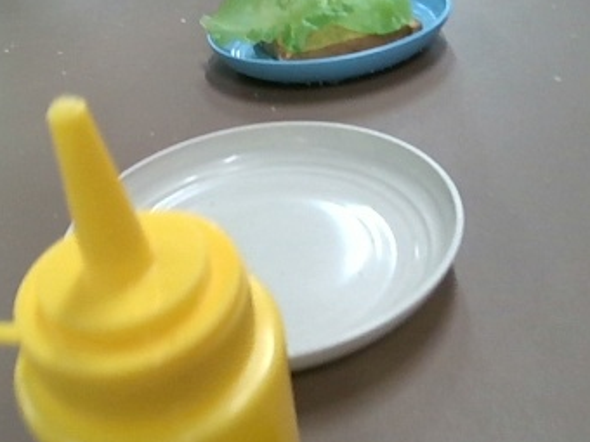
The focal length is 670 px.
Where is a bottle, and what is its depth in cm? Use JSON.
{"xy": [155, 380], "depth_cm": 9.5}
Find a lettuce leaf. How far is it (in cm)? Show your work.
Position in the image: (281, 13)
Edges: (220, 5), (410, 20)
Size in the image = sqrt((410 - 220)^2 + (20 - 5)^2) = 191 px
Real size: about 15.6 cm
Distance from the camera = focal length * real size / size in the image = 670 * 15.6 / 191 = 54.7 cm
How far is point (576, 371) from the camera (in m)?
0.26
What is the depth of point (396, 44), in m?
0.48
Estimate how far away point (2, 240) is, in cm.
40.8
